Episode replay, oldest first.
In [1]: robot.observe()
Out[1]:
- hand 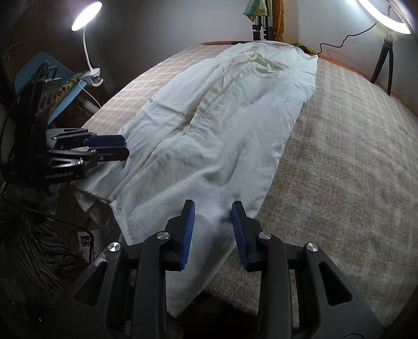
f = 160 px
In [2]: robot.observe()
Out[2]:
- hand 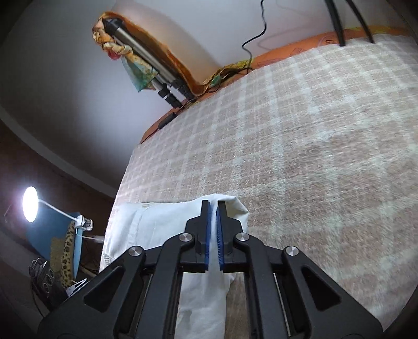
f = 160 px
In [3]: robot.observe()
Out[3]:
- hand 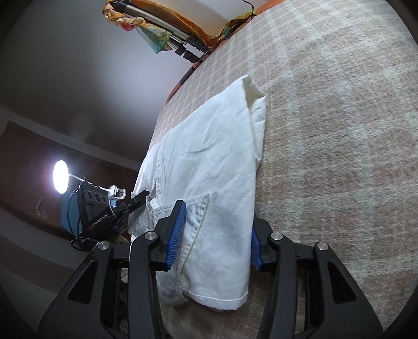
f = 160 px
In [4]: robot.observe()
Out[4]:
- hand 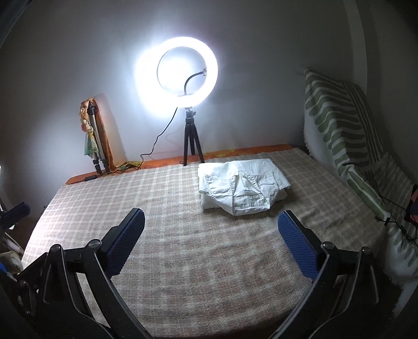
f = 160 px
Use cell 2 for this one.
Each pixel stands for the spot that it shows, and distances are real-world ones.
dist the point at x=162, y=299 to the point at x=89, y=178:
174.8 cm
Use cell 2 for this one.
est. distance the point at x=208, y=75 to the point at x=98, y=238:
87.2 cm
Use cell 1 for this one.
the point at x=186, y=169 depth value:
15.3 cm
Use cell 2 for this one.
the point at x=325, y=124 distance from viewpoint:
12.5 cm
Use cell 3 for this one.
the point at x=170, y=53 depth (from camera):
39.8 cm
